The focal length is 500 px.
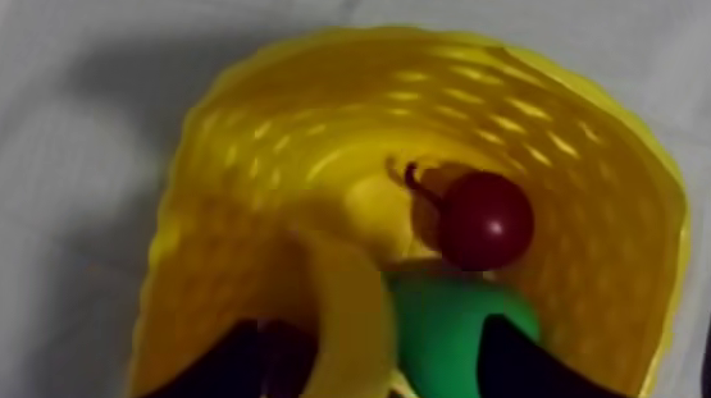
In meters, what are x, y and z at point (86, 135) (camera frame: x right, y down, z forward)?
(-0.173, -0.040, 0.283)

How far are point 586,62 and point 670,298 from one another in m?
0.170

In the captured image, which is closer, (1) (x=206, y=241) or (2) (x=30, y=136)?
(1) (x=206, y=241)

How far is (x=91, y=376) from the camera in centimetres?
28.2

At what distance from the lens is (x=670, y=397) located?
0.271 m

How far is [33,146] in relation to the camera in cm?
28.3

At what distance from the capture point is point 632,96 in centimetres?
27.5

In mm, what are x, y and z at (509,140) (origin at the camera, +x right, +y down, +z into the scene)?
(70, -27, 218)

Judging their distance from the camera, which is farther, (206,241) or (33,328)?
(33,328)

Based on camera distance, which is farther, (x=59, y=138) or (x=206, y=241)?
(x=59, y=138)

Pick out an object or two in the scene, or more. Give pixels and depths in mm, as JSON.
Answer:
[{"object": "small red fruit", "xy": [487, 219], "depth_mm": 235}]

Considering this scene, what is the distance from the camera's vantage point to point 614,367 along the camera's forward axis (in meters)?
0.179

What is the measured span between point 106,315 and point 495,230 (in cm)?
23.8

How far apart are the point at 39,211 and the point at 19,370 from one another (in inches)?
4.68

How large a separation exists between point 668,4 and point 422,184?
0.223 meters

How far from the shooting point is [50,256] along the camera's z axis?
11.10 inches

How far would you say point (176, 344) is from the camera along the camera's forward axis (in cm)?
19.7

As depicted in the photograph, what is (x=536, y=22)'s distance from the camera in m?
0.277
